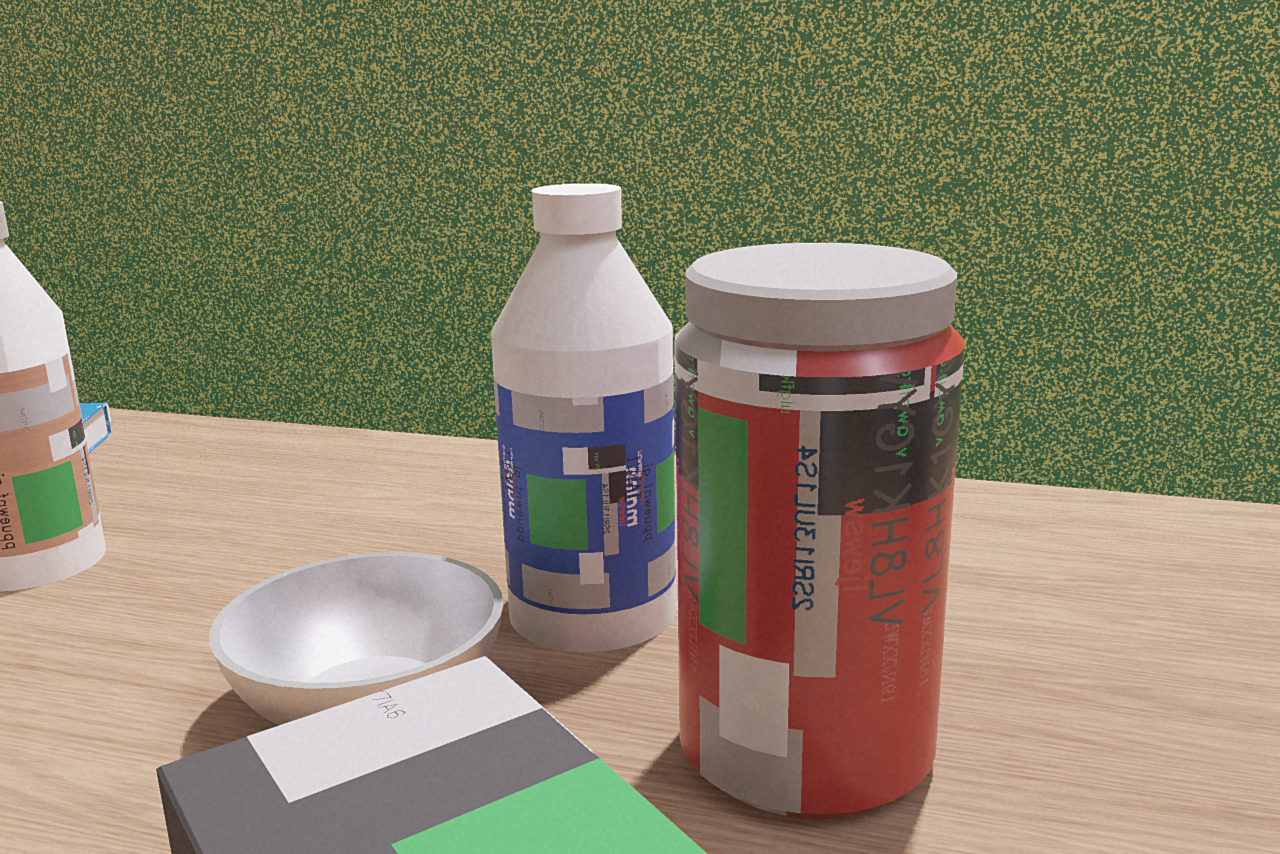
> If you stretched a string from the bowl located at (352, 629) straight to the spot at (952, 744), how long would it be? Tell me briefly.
Just about 206 mm.
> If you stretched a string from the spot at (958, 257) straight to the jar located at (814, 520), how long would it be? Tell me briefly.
Just about 513 mm.
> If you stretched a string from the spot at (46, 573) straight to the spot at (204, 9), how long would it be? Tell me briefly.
Just about 541 mm.
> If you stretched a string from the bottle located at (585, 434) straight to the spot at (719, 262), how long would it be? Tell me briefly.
Just about 97 mm.
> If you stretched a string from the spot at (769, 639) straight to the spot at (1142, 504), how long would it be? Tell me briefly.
Just about 301 mm.
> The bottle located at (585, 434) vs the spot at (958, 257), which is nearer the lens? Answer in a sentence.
I'd say the bottle located at (585, 434).
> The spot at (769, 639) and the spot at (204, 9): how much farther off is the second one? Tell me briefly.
556 mm more distance.
